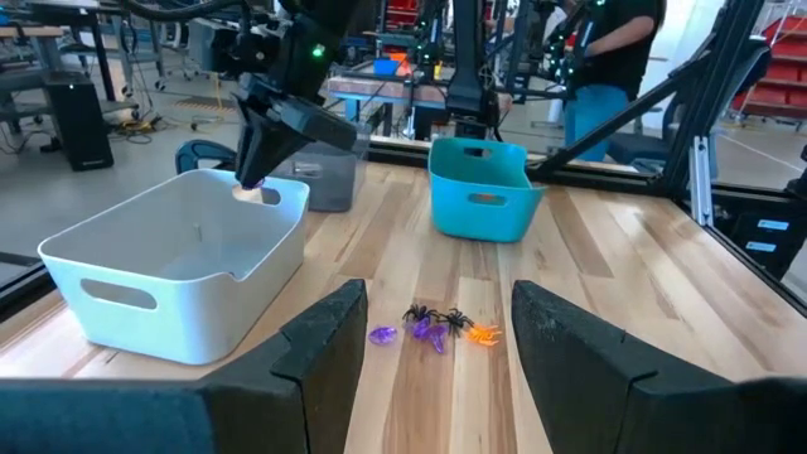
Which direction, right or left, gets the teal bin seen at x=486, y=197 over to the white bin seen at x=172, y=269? left
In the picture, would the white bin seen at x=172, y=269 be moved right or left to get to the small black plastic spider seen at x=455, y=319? right
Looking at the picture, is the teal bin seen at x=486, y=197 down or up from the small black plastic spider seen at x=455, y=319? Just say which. up
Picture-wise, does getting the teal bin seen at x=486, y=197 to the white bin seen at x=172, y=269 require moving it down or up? down
